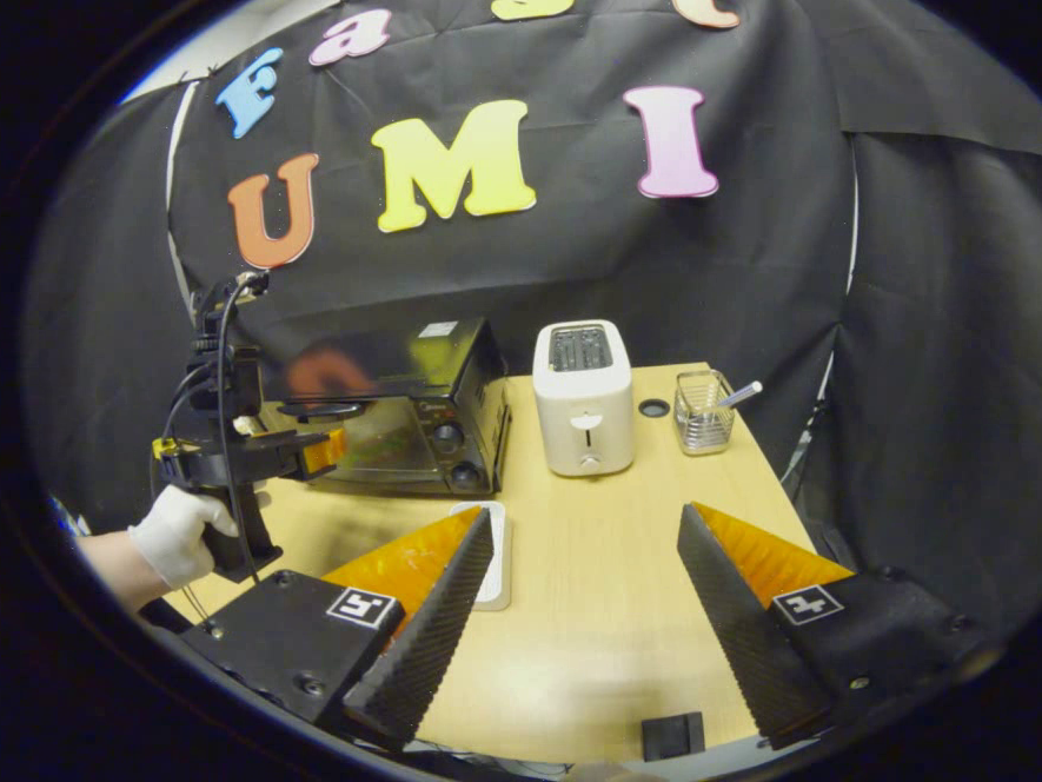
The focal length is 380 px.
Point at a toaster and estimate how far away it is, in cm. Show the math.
Position in the image: (584, 397)
Edge pixels: (535, 401), (631, 395)
Span in the image = √((631 − 535)² + (401 − 395)²) = 96 px
True span ≈ 11.8 cm
Depth = focal length × true span ÷ span in the image = 380 × 11.8 ÷ 96 = 46.7 cm
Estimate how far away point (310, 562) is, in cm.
36.1
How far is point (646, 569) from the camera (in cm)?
36.8
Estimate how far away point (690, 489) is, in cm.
47.4
